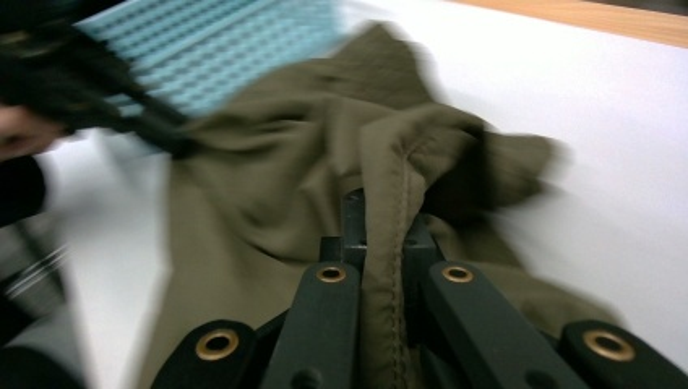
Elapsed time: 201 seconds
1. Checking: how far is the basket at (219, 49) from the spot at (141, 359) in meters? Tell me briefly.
Just about 0.295 m.
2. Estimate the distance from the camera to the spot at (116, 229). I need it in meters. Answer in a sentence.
Its depth is about 0.296 m.
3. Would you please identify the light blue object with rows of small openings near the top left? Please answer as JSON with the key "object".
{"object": "plastic basket"}
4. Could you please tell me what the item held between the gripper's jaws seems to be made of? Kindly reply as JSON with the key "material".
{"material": "fabric"}
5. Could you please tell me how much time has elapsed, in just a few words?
201 seconds
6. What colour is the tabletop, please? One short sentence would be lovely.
The tabletop is white.
